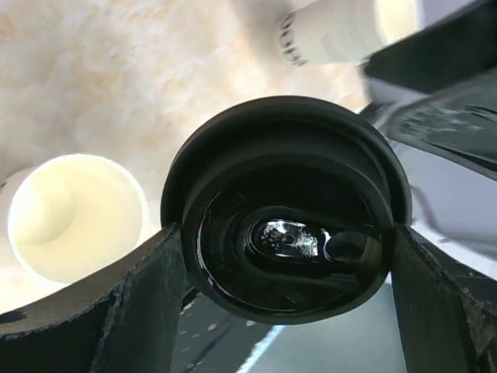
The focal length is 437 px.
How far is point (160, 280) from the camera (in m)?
0.109
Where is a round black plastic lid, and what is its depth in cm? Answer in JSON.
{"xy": [288, 204], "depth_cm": 13.9}
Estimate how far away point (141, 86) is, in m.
0.426
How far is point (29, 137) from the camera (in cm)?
35.8
